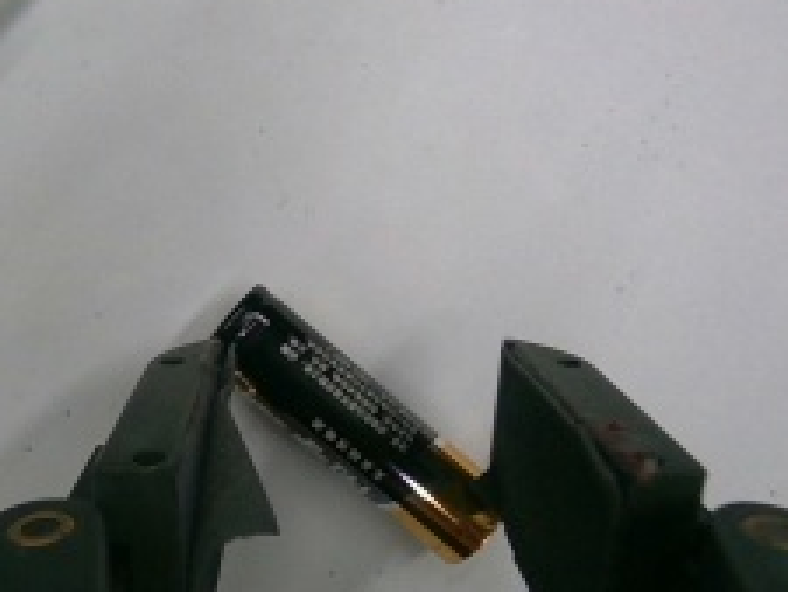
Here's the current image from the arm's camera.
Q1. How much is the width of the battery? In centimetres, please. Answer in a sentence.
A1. Width-wise, the battery comes in at 1.3 cm.

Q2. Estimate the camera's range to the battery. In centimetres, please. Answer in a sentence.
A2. The camera depth at the battery is 10.7 cm.

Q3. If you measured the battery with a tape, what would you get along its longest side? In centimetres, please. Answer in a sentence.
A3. Measured along its longest side, the battery is about 4.8 cm.

